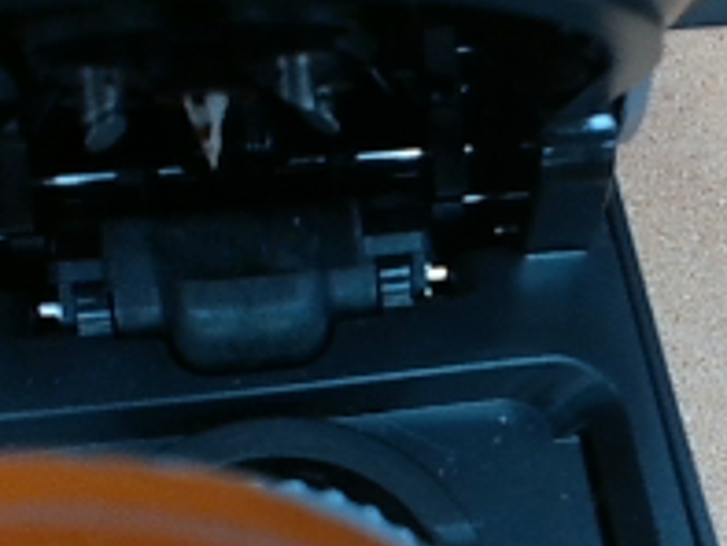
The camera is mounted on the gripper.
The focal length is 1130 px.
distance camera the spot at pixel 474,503 about 16.1 centimetres
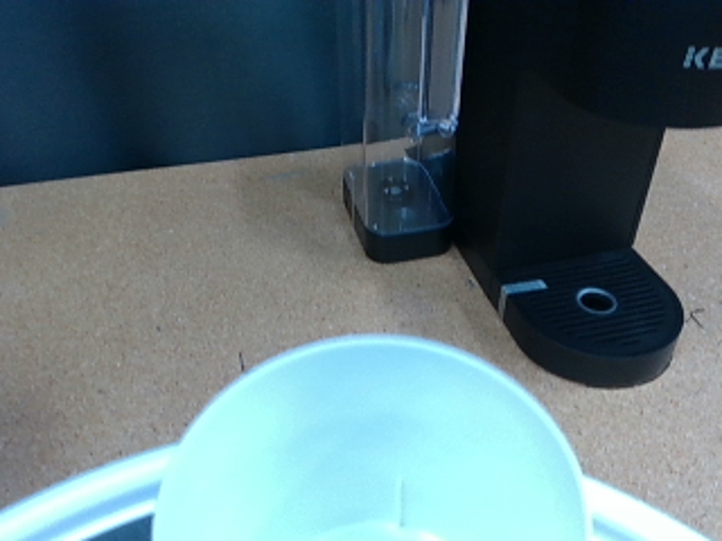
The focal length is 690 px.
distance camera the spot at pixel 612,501 about 19.2 centimetres
